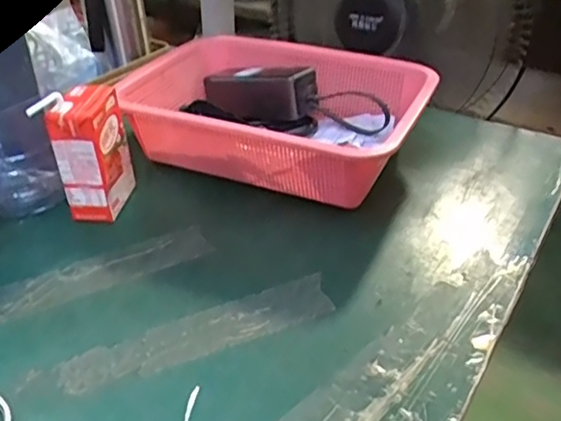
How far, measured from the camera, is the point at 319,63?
0.667m

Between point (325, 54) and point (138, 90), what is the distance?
0.212 m

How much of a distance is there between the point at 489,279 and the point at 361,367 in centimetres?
14.0

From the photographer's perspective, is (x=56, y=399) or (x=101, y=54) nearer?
(x=56, y=399)

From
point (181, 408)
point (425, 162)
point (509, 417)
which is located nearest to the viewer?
point (181, 408)

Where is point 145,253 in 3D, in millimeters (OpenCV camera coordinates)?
(-114, 36, 490)

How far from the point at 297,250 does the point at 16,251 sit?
243 millimetres

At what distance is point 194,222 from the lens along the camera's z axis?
52.9 cm

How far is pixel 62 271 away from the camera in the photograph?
0.476m

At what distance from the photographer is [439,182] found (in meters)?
0.585

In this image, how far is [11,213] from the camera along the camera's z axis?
21.43 inches

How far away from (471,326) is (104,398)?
0.262m

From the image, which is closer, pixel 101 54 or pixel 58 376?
pixel 58 376

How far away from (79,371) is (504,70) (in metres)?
0.570

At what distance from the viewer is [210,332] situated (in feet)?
1.387

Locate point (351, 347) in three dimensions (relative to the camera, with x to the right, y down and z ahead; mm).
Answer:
(50, 97, 407)

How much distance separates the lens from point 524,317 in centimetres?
150.1

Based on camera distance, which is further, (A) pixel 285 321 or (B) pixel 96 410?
(A) pixel 285 321

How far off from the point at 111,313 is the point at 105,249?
8.1 centimetres

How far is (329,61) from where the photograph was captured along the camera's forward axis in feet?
2.155

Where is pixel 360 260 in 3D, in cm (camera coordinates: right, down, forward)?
(6.8, 4.2, 48.7)

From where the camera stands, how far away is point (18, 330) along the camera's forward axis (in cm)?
42.2

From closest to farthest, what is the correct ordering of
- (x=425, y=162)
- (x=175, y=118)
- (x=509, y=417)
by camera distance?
(x=175, y=118)
(x=425, y=162)
(x=509, y=417)
